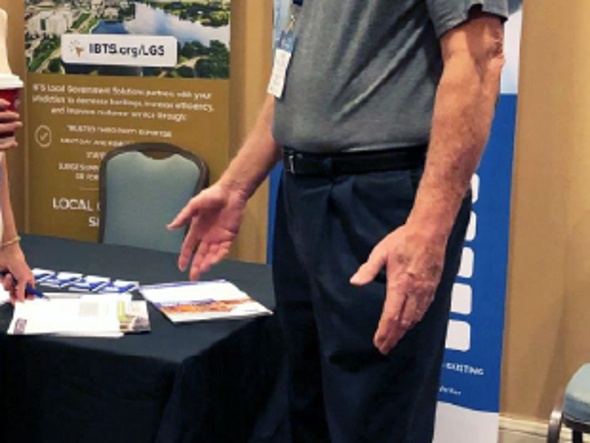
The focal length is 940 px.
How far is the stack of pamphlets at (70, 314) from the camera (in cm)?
187.6
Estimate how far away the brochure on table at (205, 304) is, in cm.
197.7
